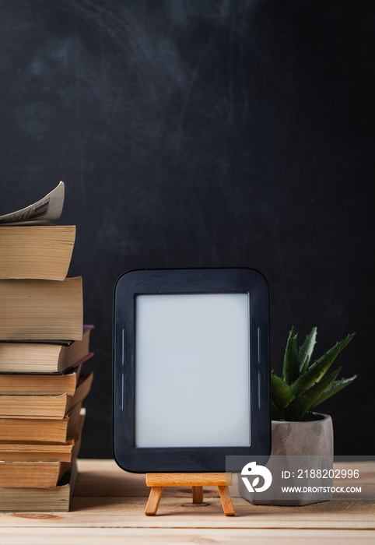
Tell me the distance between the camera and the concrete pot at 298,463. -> roughly 670 millimetres
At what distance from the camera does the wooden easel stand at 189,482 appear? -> roughly 632 millimetres
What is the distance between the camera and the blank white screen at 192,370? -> roughly 659 millimetres
